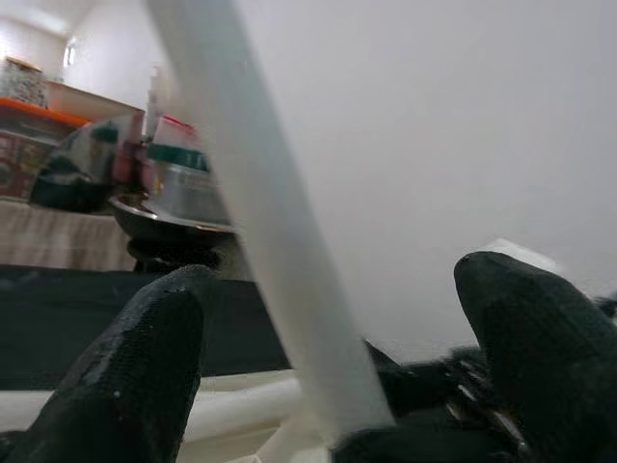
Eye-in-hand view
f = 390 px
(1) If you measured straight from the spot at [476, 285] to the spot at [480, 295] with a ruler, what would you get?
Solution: 0.003 meters
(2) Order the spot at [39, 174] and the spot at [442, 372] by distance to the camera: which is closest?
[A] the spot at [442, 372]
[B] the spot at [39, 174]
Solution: [A] the spot at [442, 372]
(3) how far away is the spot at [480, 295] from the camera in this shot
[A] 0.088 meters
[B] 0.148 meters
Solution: [A] 0.088 meters
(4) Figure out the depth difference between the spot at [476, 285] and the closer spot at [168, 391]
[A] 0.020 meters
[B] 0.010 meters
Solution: [A] 0.020 meters
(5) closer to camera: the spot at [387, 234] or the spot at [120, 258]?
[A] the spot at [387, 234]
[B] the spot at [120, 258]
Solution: [A] the spot at [387, 234]
